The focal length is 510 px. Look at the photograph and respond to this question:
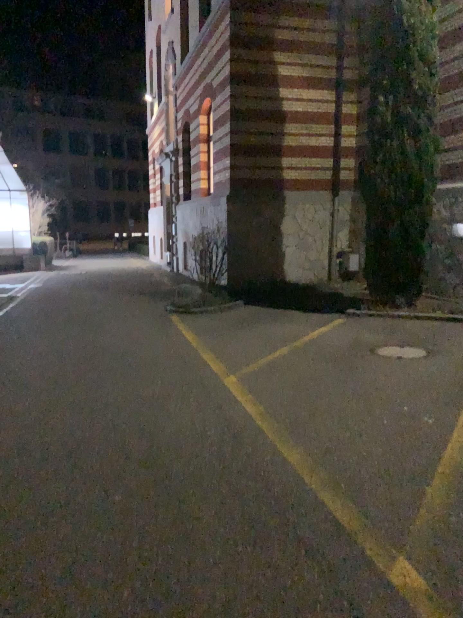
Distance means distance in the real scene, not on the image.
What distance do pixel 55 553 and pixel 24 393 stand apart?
2.67 m

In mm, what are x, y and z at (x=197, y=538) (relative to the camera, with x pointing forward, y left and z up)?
(2584, 165, -1186)

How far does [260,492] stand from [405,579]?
99cm

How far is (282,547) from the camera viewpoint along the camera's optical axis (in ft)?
8.18

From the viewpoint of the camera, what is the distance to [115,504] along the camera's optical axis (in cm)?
293

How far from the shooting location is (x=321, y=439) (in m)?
3.75

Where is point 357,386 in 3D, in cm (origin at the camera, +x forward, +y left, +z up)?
(492, -121, -80)

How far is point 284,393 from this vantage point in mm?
4781

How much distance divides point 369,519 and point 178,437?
162 cm

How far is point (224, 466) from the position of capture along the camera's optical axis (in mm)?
3381

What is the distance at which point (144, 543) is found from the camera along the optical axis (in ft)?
8.39

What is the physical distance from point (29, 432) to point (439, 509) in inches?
117

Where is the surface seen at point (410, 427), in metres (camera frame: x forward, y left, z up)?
(3.90, -1.36, -0.95)

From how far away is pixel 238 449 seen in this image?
363cm

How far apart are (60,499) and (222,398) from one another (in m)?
1.94

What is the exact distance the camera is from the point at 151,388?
4965 millimetres

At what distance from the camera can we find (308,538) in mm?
2562
